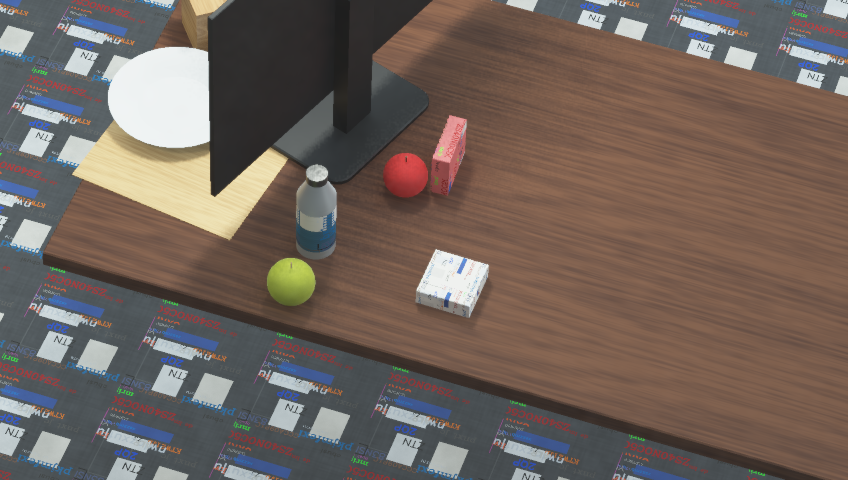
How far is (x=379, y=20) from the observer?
5.179m

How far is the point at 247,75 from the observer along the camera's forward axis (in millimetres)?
4931

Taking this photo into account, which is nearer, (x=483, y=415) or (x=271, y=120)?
(x=271, y=120)

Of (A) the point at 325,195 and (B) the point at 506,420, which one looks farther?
(B) the point at 506,420

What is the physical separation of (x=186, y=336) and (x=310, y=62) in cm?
106.0

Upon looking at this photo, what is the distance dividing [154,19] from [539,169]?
1457mm

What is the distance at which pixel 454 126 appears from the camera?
16.904 ft

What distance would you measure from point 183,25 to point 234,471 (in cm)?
83.9

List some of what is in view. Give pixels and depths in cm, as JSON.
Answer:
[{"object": "bottle", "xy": [316, 215], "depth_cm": 500.8}]

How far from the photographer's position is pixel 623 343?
500.1cm

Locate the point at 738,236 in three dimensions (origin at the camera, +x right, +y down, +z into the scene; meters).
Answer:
(0.438, -0.005, 5.132)

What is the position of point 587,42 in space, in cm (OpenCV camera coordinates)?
(23.8, -28.7, 536.3)

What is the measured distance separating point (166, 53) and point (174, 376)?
0.833 meters

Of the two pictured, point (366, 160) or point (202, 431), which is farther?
point (202, 431)

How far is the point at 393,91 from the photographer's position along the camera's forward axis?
17.294 ft

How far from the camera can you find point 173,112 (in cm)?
523.9

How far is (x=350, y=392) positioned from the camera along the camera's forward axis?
19.542 feet

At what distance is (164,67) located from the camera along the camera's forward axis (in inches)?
208.12
